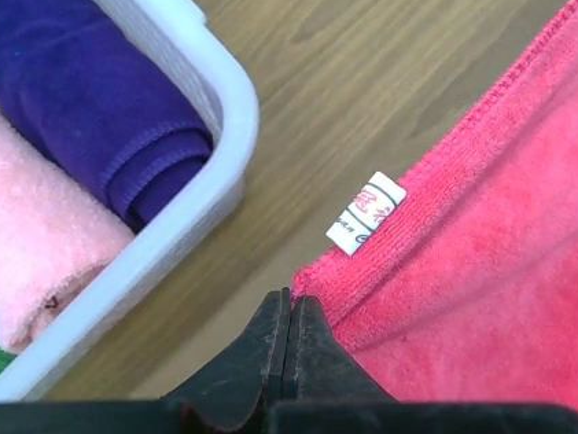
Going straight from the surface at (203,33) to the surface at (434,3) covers 153 millimeters.
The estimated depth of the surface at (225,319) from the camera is 302 millimeters.
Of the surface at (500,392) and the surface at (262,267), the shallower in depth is the surface at (500,392).
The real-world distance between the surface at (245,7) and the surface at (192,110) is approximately 102 millimeters.
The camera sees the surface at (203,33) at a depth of 218 millimeters.
